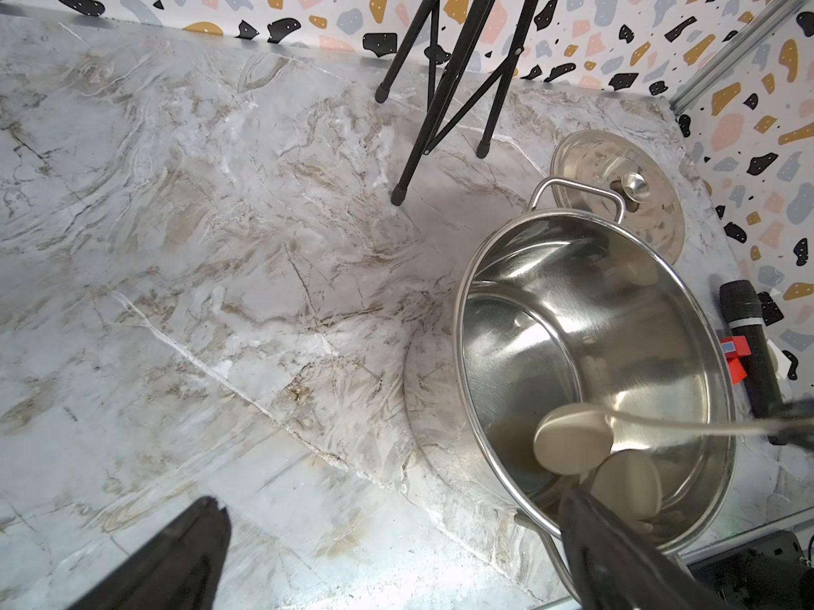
Q1. Estimate the left/right move needed to align the gripper with the pot @ column 571, row 318.
A1. right 9.0 inches

Q2. How far is it, along the gripper's heading, from the fingertips to the pot @ column 571, row 318?
A2. 13.0 inches

